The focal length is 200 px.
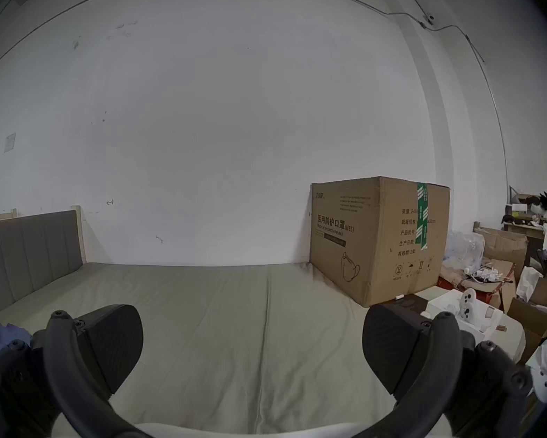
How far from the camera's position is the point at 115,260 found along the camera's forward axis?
38.34 inches

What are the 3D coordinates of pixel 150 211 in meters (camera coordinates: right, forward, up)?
(-0.713, 1.007, 0.043)

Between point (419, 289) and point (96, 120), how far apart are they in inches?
82.20

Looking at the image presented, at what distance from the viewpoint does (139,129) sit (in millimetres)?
925

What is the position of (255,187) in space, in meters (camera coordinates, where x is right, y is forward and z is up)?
(-0.102, 1.143, 0.181)

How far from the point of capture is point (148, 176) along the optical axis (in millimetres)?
980

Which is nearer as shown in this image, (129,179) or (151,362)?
(151,362)

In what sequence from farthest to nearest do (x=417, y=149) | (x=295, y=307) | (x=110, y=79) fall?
(x=417, y=149) → (x=110, y=79) → (x=295, y=307)

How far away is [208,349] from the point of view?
1.462ft

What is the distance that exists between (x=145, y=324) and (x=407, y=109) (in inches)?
87.28

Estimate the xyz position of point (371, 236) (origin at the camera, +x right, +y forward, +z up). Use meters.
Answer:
(0.369, 0.689, -0.066)

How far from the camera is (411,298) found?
69.8 centimetres

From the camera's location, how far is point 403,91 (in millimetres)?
1290

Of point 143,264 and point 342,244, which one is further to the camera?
point 143,264

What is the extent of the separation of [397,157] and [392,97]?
0.510 meters

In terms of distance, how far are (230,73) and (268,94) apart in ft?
0.915

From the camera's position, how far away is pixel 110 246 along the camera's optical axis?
0.956 metres

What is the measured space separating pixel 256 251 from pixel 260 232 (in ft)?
0.390

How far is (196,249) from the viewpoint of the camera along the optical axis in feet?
3.604

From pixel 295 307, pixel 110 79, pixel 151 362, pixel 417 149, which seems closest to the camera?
pixel 151 362

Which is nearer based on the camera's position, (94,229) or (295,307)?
(295,307)

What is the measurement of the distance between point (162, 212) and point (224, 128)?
61.0 centimetres

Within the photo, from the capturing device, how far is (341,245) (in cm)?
89.6
